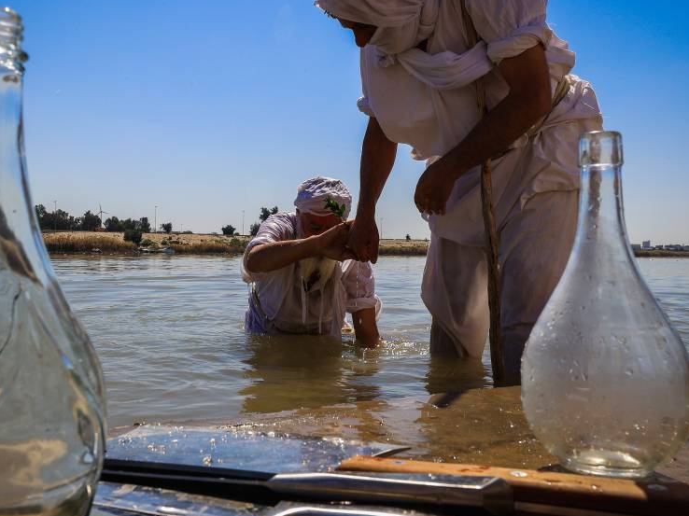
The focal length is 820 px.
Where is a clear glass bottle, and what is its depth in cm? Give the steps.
Location: (605, 343)
Opposite edges: (593, 131), (613, 475)
Size in the image = sqrt((613 - 593)^2 + (475 - 131)^2) = 345 px
True size: about 23.8 cm
Distance = focal length * true size / size in the image = 820 * 23.8 / 345 = 56.6 cm
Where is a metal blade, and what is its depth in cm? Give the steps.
Location: (238, 449)
Opposite edges: (106, 446), (405, 449)
Size in the image = sqrt((405 - 106)^2 + (449 - 446)^2) = 299 px
True size: about 24.0 cm
Distance = focal length * true size / size in the image = 820 * 24.0 / 299 = 65.8 cm
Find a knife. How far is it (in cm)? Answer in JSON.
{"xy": [302, 514], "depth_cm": 48.7}
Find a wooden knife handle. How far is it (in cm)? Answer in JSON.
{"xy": [583, 502], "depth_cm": 48.4}
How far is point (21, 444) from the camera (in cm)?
38.6
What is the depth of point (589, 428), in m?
0.562
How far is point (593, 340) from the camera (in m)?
0.560
